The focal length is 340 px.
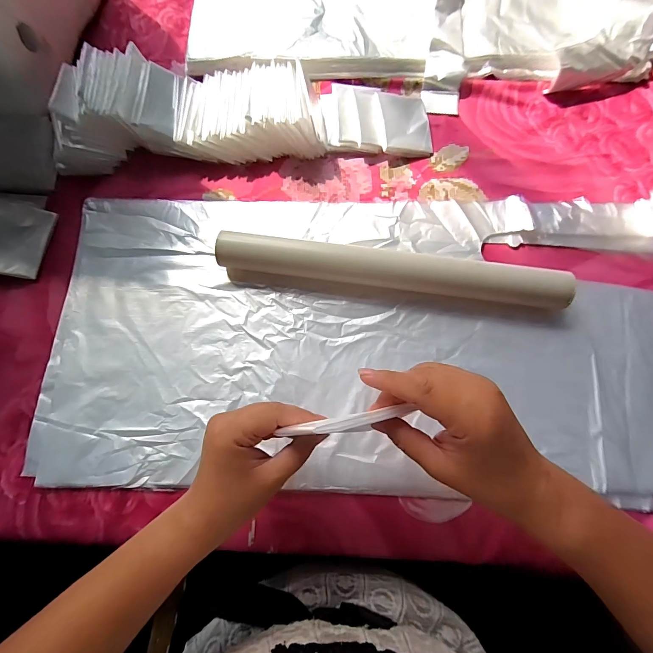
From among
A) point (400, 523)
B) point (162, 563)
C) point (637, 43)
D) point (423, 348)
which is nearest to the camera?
point (162, 563)

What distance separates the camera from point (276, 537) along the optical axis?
0.319m

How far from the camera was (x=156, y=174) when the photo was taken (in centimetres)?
41.7

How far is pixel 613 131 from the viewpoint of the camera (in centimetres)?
41.7

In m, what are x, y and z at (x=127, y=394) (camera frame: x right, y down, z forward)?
(-0.207, 0.071, 0.351)

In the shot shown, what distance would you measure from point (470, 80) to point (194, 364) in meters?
0.487

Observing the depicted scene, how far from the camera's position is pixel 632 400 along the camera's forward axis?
334mm

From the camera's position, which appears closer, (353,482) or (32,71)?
(353,482)

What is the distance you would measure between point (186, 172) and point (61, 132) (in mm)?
134

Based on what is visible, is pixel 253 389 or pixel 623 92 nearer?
pixel 253 389

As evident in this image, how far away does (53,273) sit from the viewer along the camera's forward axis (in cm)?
38.0

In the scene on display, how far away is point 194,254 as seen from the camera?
1.273ft

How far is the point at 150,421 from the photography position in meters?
0.339

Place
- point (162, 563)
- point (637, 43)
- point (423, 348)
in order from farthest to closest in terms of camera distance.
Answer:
1. point (637, 43)
2. point (423, 348)
3. point (162, 563)

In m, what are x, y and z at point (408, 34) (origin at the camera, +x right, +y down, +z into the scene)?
(0.106, -0.378, 0.434)

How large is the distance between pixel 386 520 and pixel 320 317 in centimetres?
20.6

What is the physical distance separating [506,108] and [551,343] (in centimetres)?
30.5

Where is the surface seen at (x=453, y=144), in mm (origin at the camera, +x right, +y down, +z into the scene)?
(158, -226, 418)

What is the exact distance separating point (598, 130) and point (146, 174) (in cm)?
56.5

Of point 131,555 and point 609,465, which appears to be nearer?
point 131,555

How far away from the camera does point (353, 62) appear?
16.94 inches

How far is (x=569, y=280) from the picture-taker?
12.84 inches

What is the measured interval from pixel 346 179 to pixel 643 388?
386 mm
